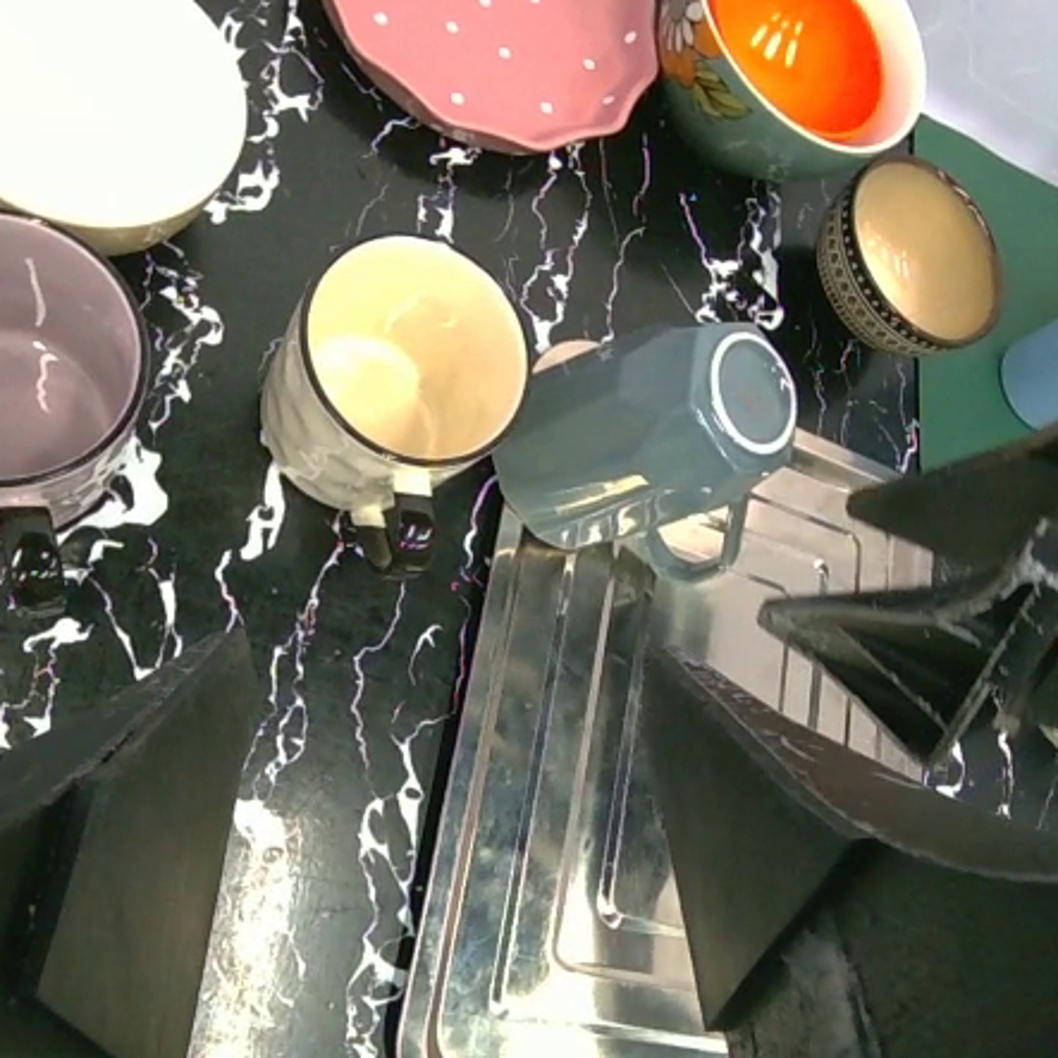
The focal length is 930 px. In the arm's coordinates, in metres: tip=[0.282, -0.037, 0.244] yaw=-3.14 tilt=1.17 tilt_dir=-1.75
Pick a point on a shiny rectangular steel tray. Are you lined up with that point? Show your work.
Shiny rectangular steel tray: pixel (552, 985)
Spot straight below the gripper: (219, 735)
Error right in the picture ≈ 0.145 m
Error up in the picture ≈ -0.097 m
Picture right, in the arm's axes = (cos(yaw), sin(yaw)) = (cos(-3.14), sin(-3.14)) = (-1.000, -0.002)
Picture up, in the arm's axes = (-sin(yaw), cos(yaw)) = (0.002, -1.000)
Move = error right × picture right + error up × picture up = 0.145 × (-1.000, -0.002) + (-0.097) × (0.002, -1.000) = (-0.145, 0.097) m
New position = tip + move = (0.282, -0.037) + (-0.145, 0.097) = (0.137, 0.060) m
Length of the move = √((-0.145)² + 0.097²) = 0.174 m
Lined up (within 0.02 m)? 0.174 ≥ 0.02, so no
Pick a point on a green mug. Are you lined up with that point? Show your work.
Green mug: pixel (743, 137)
Spot straight below the gripper: (219, 735)
Error right in the picture ≈ 0.230 m
Error up in the picture ≈ 0.307 m
Picture right, in the arm's axes = (cos(yaw), sin(yaw)) = (cos(-3.14), sin(-3.14)) = (-1.000, -0.002)
Picture up, in the arm's axes = (-sin(yaw), cos(yaw)) = (0.002, -1.000)
Move = error right × picture right + error up × picture up = 0.230 × (-1.000, -0.002) + 0.307 × (0.002, -1.000) = (-0.229, -0.307) m
New position = tip + move = (0.282, -0.037) + (-0.229, -0.307) = (0.053, -0.344) m
Length of the move = √((-0.229)² + (-0.307)²) = 0.383 m
Lined up (within 0.02 m)? 0.383 ≥ 0.02, so no
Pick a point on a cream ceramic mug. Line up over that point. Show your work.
Cream ceramic mug: pixel (400, 366)
Spot straight below the gripper: (219, 735)
Error right in the picture ≈ 0.062 m
Error up in the picture ≈ 0.160 m
Picture right, in the arm's axes = (cos(yaw), sin(yaw)) = (cos(-3.14), sin(-3.14)) = (-1.000, -0.002)
Picture up, in the arm's axes = (-sin(yaw), cos(yaw)) = (0.002, -1.000)
Move = error right × picture right + error up × picture up = 0.062 × (-1.000, -0.002) + 0.160 × (0.002, -1.000) = (-0.062, -0.160) m
New position = tip + move = (0.282, -0.037) + (-0.062, -0.160) = (0.220, -0.197) m
Length of the move = √((-0.062)² + (-0.160)²) = 0.172 m
Lined up before the move (within 0.02 m)? 0.172 ≥ 0.02, so no
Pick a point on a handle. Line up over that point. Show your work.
Handle: pixel (34, 567)
Spot straight below the gripper: (219, 735)
Error right in the picture ≈ -0.070 m
Error up in the picture ≈ 0.043 m
Picture right, in the arm's axes = (cos(yaw), sin(yaw)) = (cos(-3.14), sin(-3.14)) = (-1.000, -0.002)
Picture up, in the arm's axes = (-sin(yaw), cos(yaw)) = (0.002, -1.000)
Move = error right × picture right + error up × picture up = -0.070 × (-1.000, -0.002) + 0.043 × (0.002, -1.000) = (0.070, -0.043) m
New position = tip + move = (0.282, -0.037) + (0.070, -0.043) = (0.352, -0.080) m
Length of the move = √(0.070² + (-0.043)²) = 0.082 m
Lined up before the move (within 0.02 m)? 0.082 ≥ 0.02, so no
